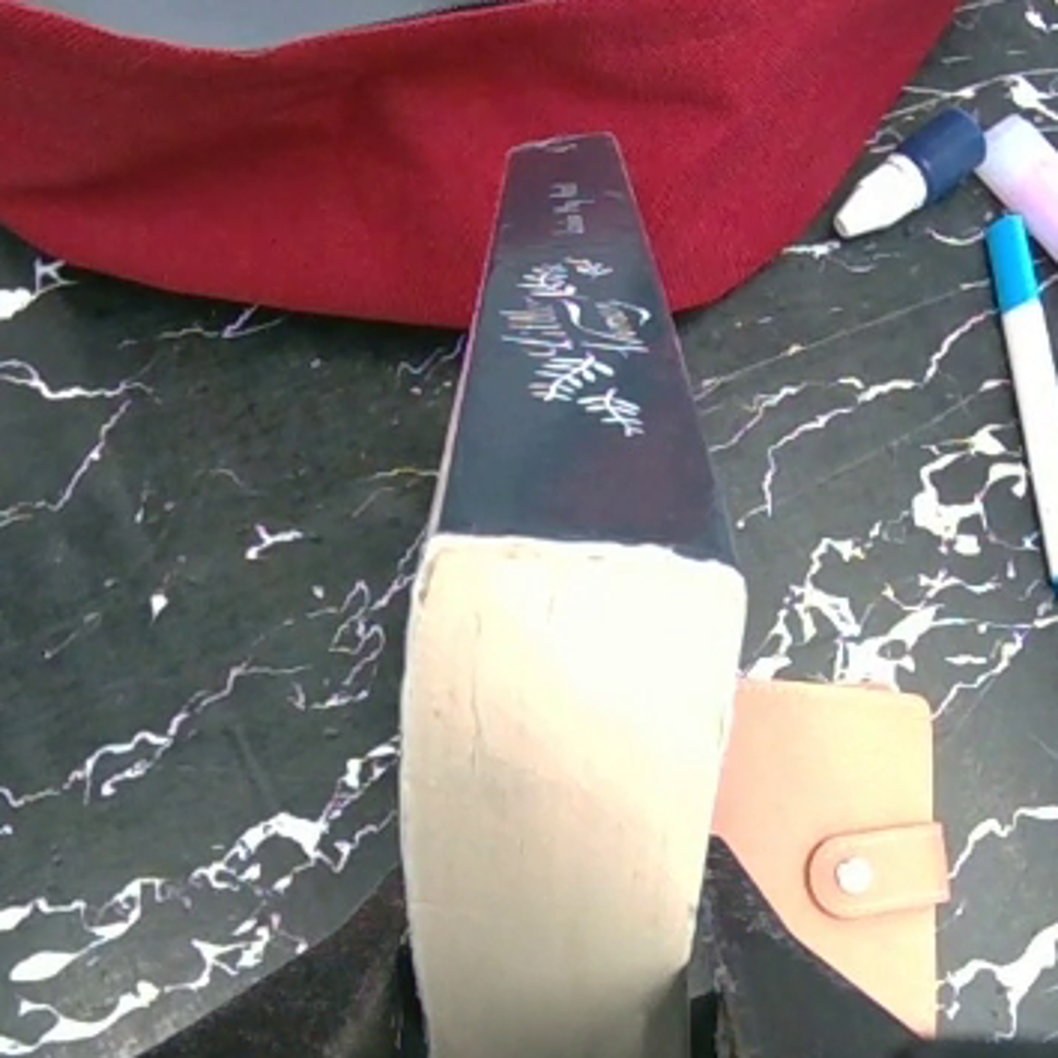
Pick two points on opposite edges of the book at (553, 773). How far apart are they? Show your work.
Physical size ≈ 2.2 cm
Edge pixels: (403, 762), (716, 786)
Size in pixels = √((716 - 403)² + (786 - 762)²) = 314 px
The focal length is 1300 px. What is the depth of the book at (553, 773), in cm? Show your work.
Distance = focal length · physical size / size in pixels = 1300 · 2.2 / 314 = 9.1 cm
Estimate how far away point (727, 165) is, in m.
0.330
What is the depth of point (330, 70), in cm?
27.2
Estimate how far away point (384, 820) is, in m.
0.351
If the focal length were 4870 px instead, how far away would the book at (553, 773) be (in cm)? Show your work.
Distance = focal length · physical size / size in pixels = 4870 · 2.2 / 314 = 34.1 cm
